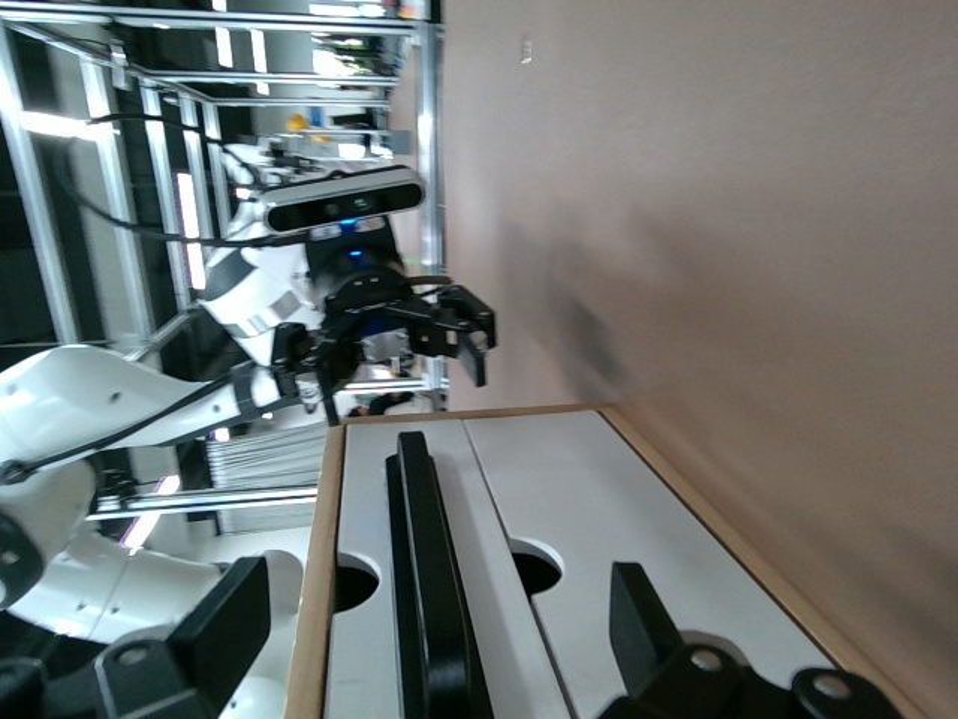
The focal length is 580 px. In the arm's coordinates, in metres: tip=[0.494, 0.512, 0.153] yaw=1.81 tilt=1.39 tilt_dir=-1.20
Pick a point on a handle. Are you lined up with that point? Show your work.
Handle: pixel (427, 586)
Spot straight below the gripper: (904, 514)
Offset right in the image ≈ -0.029 m
Offset up in the image ≈ -0.024 m
Image right, in the arm's axes = (cos(yaw), sin(yaw)) = (cos(1.81), sin(1.81)) = (-0.237, 0.972)
Image up, in the arm's axes = (-sin(yaw), cos(yaw)) = (-0.972, -0.237)
Move = offset right × image right + offset up × image up = -0.029 × (-0.237, 0.972) + (-0.024) × (-0.972, -0.237) = (0.030, -0.023) m
Target = tip + move = (0.494, 0.512) + (0.030, -0.023) = (0.524, 0.489) m
Distance to move = √(0.030² + (-0.023)²) = 0.038 m
Lined up (within 0.02 m)? 0.038 ≥ 0.02, so no
